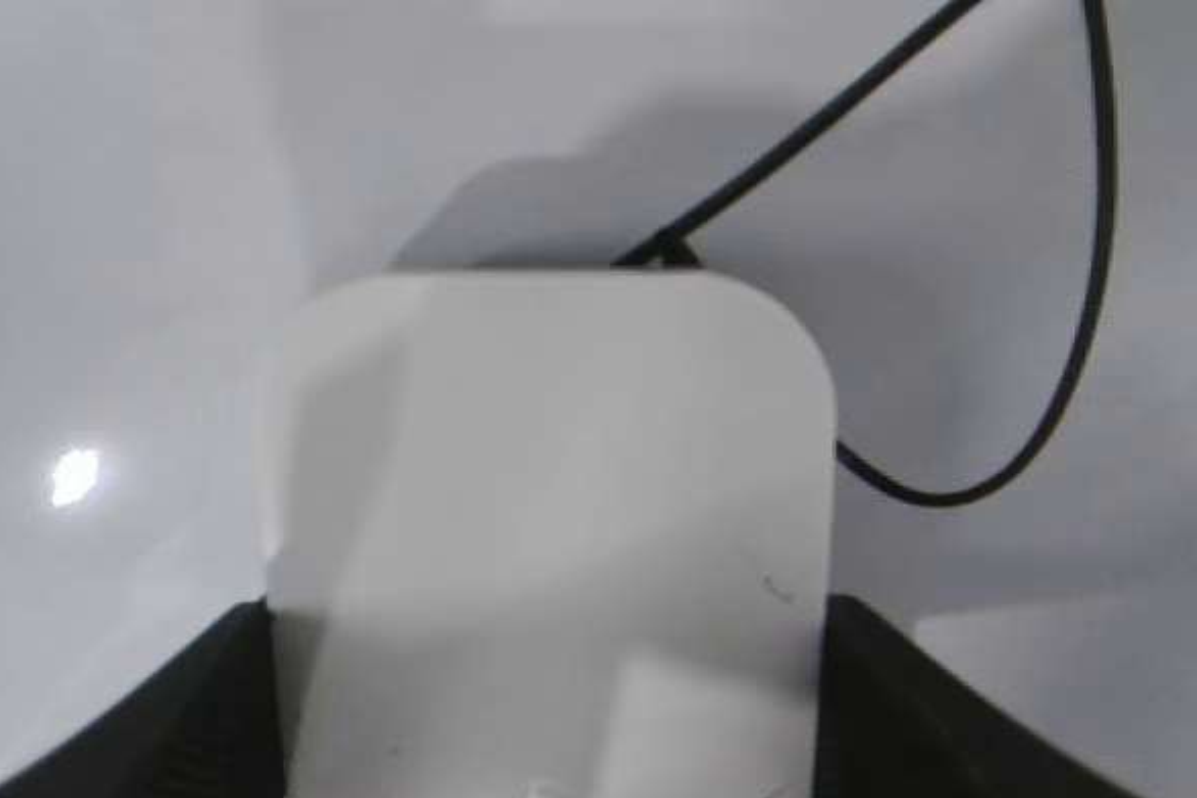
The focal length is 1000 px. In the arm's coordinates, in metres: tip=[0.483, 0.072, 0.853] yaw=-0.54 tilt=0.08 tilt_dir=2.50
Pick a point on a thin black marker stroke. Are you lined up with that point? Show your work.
Thin black marker stroke: at (1065, 394)
Where the gripper would land: (539, 662)
Gap right in the picture ≈ 0.068 m
Gap up in the picture ≈ 0.025 m
Picture right, in the arm's axes = (cos(yaw), sin(yaw)) = (cos(-0.54), sin(-0.54)) = (0.858, -0.514)
Picture up, in the arm's axes = (-sin(yaw), cos(yaw)) = (0.514, 0.858)
Move = gap right × picture right + gap up × picture up = 0.068 × (0.858, -0.514) + 0.025 × (0.514, 0.858) = (0.071, -0.014) m
New position = tip + move = (0.483, 0.072) + (0.071, -0.014) = (0.554, 0.058) m
Length of the move = √(0.071² + (-0.014)²) = 0.072 m
Lined up (within 0.02 m)? 0.072 ≥ 0.02, so no
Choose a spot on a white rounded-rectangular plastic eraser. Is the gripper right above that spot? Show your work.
White rounded-rectangular plastic eraser: at (557, 592)
Where the gripper would land: (539, 662)
Gap right in the picture ≈ 0.002 m
Gap up in the picture ≈ 0.014 m
Picture right, in the arm's axes = (cos(yaw), sin(yaw)) = (cos(-0.54), sin(-0.54)) = (0.858, -0.514)
Picture up, in the arm's axes = (-sin(yaw), cos(yaw)) = (0.514, 0.858)
Move = gap right × picture right + gap up × picture up = 0.002 × (0.858, -0.514) + 0.014 × (0.514, 0.858) = (0.009, 0.011) m
New position = tip + move = (0.483, 0.072) + (0.009, 0.011) = (0.492, 0.083) m
Length of the move = √(0.009² + 0.011²) = 0.014 m
Lined up (within 0.02 m)? 0.014 < 0.02, so yes
